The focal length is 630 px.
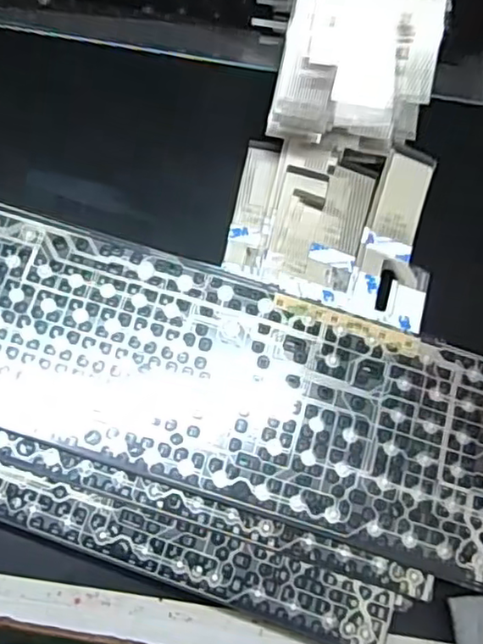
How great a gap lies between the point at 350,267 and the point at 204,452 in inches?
5.56

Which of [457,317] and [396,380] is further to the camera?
[457,317]

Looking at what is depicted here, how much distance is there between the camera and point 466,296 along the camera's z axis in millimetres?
454

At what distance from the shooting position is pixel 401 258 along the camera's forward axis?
1.287 ft

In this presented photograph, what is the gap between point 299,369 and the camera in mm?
353

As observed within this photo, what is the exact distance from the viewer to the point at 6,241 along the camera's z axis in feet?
1.15

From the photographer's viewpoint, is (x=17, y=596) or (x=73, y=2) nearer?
(x=17, y=596)

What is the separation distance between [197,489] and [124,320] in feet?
0.33

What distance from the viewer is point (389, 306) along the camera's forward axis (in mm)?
380

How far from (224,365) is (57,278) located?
107 millimetres

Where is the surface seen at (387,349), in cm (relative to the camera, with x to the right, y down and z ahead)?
(8.1, 1.7, 36.9)

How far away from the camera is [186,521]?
1.036ft

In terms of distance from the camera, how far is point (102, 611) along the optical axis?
30.2 cm

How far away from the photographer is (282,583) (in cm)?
31.6

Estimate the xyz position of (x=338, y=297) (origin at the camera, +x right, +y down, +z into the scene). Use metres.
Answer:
(0.054, -0.013, 0.374)

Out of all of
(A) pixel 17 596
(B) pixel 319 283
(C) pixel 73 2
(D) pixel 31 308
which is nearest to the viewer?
(A) pixel 17 596

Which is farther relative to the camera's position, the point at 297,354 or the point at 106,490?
the point at 297,354

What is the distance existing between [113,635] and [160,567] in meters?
0.04

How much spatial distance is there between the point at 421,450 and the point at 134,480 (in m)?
0.16

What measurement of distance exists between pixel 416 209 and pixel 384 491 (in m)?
0.17

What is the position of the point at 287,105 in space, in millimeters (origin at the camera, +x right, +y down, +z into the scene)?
(24, -119, 365)

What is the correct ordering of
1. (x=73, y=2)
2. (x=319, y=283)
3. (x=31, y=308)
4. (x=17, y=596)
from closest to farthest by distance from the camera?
(x=17, y=596) → (x=31, y=308) → (x=319, y=283) → (x=73, y=2)

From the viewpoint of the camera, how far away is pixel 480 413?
369 mm
